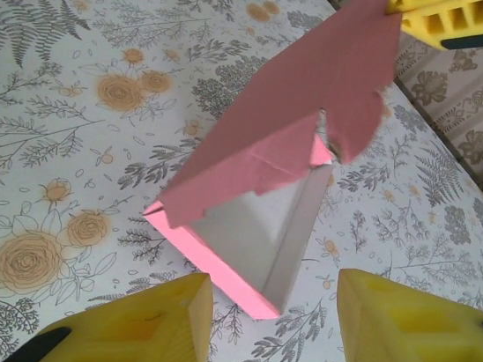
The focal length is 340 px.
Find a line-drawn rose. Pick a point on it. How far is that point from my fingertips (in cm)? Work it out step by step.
Where the fingertips would meet: pixel (275, 288), depth ≈ 9.4 cm
Line-drawn rose: pixel (28, 262), depth ≈ 23.5 cm
Forward = object depth - fingertip depth = 23.5 - 9.4 = 14.1 cm
Right of the fingertips ≈ -16.8 cm
Down from the fingertips ≈ 3.5 cm
Distance = √(forward² + right² + down²) = √(14.1² + (-16.8)² + 3.5²) = 22.2 cm
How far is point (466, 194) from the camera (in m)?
0.56
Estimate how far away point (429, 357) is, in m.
0.06
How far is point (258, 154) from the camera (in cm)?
16.2
